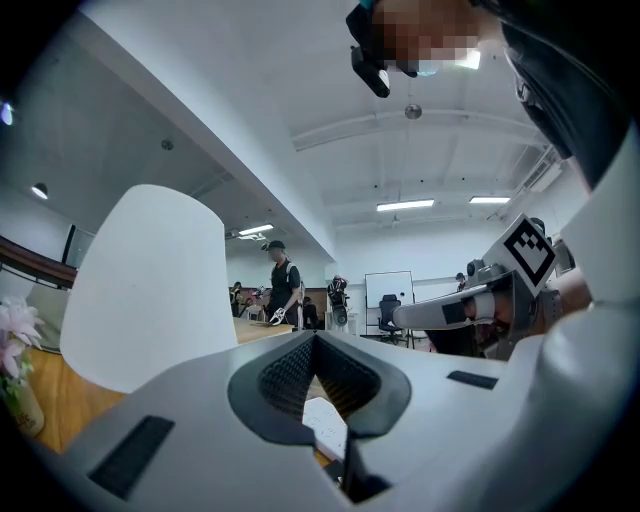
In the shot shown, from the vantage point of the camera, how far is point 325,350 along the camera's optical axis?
8.9 centimetres

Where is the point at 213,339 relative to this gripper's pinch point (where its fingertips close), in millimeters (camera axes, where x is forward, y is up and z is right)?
(4, -25, -105)

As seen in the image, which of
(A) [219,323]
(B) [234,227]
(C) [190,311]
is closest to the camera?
(C) [190,311]

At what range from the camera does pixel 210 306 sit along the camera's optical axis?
0.416 ft

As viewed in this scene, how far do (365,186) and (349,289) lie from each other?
8.295 ft

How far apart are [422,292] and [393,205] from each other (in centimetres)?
223.5

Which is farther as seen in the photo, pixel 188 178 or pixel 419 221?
pixel 419 221

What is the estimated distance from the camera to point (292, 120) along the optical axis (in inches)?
69.38

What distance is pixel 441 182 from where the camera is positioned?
2.64 meters

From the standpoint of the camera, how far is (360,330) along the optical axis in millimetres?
3441

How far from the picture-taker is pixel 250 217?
12.824 ft

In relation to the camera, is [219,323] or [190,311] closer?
[190,311]

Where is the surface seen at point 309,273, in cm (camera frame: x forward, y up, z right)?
(425.3, -49.7, -22.8)

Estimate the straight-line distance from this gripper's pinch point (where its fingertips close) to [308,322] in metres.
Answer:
3.83

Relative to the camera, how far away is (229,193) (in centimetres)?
291.8

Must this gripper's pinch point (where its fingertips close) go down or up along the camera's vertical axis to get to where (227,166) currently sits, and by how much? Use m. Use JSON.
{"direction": "up", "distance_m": 0.840}

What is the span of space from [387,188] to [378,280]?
7.297 ft

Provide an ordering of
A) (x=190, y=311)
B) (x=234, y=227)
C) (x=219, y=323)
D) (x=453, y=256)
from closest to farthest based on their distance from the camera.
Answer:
1. (x=190, y=311)
2. (x=219, y=323)
3. (x=453, y=256)
4. (x=234, y=227)

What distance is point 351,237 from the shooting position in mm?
4160

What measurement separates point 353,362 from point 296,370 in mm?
37

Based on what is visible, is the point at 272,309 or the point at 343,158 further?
the point at 343,158

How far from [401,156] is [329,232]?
2244mm

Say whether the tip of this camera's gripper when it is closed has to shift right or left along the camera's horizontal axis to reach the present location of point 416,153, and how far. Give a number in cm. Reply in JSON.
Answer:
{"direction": "right", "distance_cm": 178.5}

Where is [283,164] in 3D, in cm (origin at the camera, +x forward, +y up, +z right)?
(175.2, 118.8, -44.0)

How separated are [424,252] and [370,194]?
6.714ft

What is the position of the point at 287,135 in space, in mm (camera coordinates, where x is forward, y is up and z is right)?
(1857, 1786, -443)

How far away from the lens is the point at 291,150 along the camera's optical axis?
196.8 cm
